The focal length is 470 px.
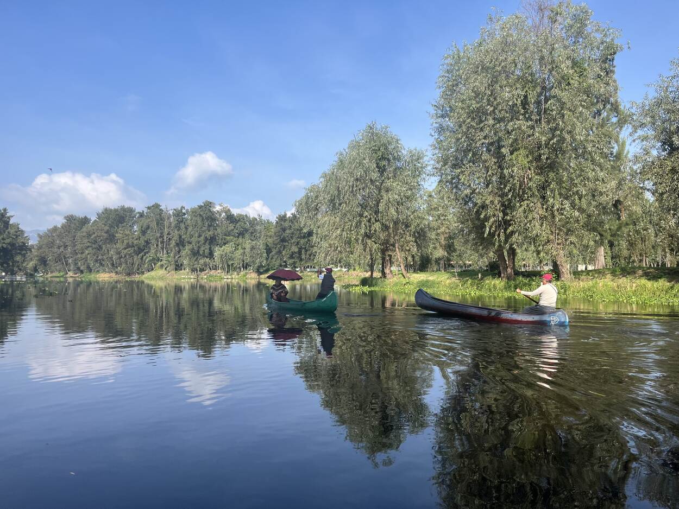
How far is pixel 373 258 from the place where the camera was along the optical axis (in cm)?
4825

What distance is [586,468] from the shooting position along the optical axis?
567cm

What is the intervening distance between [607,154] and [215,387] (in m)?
37.7

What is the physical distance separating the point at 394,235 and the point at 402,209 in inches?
155

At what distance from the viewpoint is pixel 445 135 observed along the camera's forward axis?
36.7m

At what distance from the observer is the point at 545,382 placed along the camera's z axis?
9.84 m

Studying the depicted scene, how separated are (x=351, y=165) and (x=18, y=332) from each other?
104 ft

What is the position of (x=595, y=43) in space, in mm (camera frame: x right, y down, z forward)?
(17819, -14720, 32875)

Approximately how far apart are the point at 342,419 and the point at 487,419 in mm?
2338

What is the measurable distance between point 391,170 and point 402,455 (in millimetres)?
41713

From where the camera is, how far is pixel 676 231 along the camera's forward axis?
104ft

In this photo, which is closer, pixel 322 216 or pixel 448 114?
pixel 448 114

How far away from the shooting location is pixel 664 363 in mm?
11531

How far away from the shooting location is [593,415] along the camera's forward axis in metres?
7.67

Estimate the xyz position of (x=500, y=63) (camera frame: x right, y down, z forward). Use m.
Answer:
(10.69, -12.75, 31.47)

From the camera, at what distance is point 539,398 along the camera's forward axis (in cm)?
874

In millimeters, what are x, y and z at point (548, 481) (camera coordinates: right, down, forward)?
(2369, 2578, 5359)

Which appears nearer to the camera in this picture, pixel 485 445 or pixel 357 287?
pixel 485 445

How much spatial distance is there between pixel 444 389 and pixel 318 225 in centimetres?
4379

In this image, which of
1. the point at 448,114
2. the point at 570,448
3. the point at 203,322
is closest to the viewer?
the point at 570,448

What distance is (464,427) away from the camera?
720 cm

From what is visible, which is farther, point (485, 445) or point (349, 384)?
point (349, 384)

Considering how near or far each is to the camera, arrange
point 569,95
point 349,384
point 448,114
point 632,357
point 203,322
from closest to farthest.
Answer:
1. point 349,384
2. point 632,357
3. point 203,322
4. point 569,95
5. point 448,114
